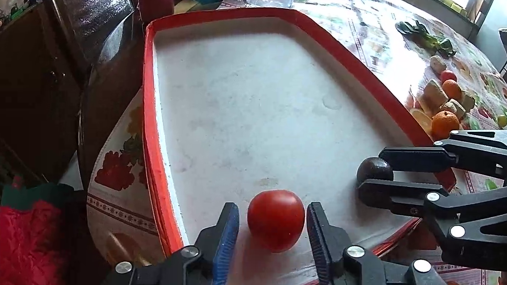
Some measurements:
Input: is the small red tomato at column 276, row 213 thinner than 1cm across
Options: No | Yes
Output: No
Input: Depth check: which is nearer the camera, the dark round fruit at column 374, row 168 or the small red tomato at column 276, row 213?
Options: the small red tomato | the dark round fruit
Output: the small red tomato
